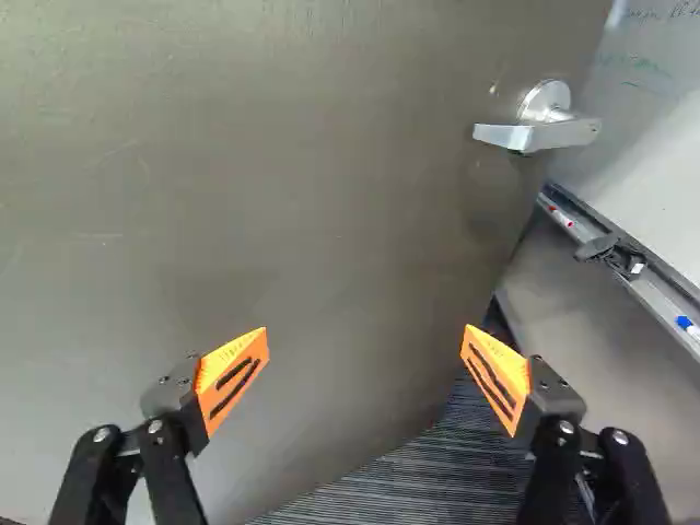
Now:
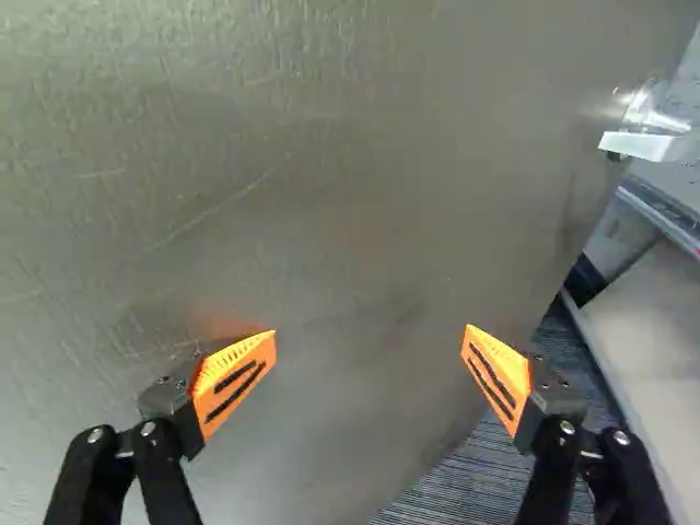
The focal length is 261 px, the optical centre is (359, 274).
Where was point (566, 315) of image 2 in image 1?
hidden
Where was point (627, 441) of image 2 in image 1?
on the gripper
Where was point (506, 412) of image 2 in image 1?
on the gripper
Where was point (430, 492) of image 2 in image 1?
hidden
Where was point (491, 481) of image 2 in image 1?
hidden
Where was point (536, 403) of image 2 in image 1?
on the gripper
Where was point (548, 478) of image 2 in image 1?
on the gripper
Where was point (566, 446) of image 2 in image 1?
on the gripper
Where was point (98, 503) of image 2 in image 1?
on the gripper
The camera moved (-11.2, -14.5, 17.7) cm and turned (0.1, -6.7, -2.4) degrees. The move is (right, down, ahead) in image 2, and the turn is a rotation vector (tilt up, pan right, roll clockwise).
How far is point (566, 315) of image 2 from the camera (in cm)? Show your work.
In image 1: hidden, so can't triangulate
Depth ≈ 133.8 cm
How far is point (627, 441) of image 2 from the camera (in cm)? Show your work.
In image 1: it moves with the camera, so can't triangulate
Depth ≈ 9.6 cm
